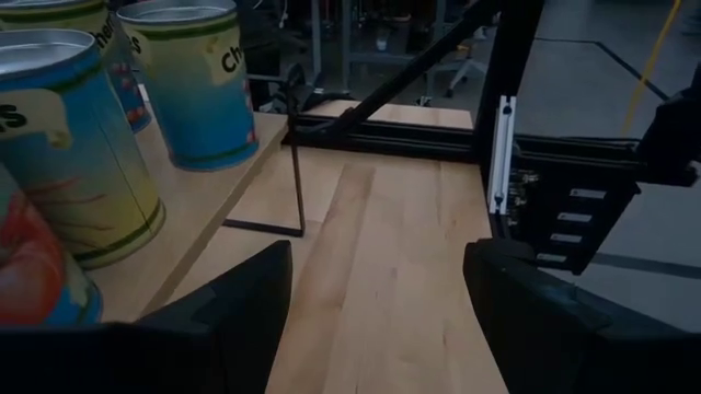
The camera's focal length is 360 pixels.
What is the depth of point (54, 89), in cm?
14.2
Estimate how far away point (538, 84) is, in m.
3.010
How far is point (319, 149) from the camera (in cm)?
55.8
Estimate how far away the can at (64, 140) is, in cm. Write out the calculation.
True size ≈ 11.6 cm
Endpoints: (20, 31), (114, 261)
Size in the image = √((114 - 20)² + (261 - 31)²) = 248 px
Depth = focal length · true size / size in the image = 360 · 11.6 / 248 = 16.8 cm
